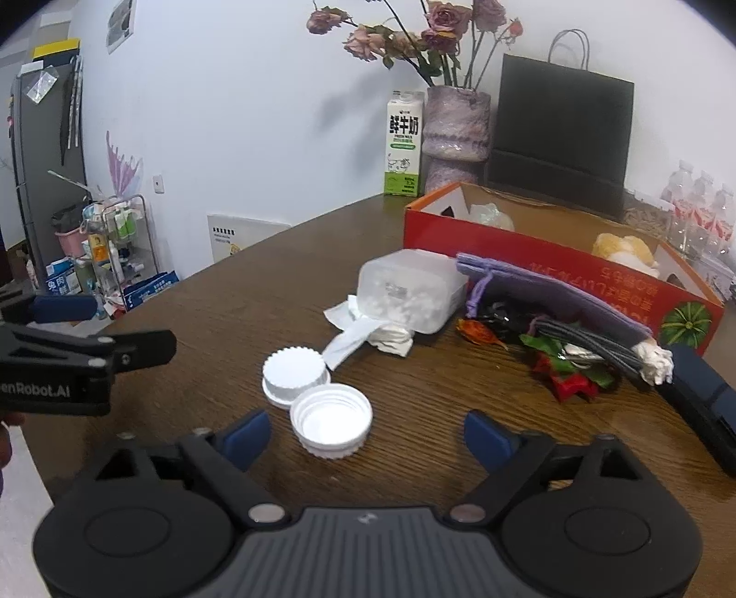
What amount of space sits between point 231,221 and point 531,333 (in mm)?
1144

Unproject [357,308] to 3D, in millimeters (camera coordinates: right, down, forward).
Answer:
(-8, -17, 244)

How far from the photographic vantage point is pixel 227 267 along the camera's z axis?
0.360m

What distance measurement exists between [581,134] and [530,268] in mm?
413

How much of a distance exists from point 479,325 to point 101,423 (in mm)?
276

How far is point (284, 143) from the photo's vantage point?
867 mm

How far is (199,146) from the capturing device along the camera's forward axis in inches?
40.04

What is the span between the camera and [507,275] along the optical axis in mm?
210

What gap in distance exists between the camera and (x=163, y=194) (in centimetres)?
124.7

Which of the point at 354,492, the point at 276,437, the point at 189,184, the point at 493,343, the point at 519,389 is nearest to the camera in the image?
the point at 354,492

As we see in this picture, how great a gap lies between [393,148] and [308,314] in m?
0.521

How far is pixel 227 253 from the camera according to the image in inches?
47.21

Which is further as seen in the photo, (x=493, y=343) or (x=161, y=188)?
(x=161, y=188)

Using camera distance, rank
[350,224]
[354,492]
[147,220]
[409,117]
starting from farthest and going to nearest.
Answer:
[147,220] > [409,117] > [350,224] > [354,492]

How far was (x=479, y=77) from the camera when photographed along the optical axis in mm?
549

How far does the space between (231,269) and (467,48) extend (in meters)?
0.655

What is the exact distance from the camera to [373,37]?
16.81 inches

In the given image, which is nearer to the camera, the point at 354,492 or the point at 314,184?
the point at 354,492

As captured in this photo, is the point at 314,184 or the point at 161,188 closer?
the point at 314,184

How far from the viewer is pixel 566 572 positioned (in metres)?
0.036

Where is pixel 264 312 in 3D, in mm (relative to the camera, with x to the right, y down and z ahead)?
(-88, -17, 281)

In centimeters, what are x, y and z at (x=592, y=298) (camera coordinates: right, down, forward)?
(13.7, -2.1, 17.8)

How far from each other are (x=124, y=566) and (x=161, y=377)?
0.674 ft
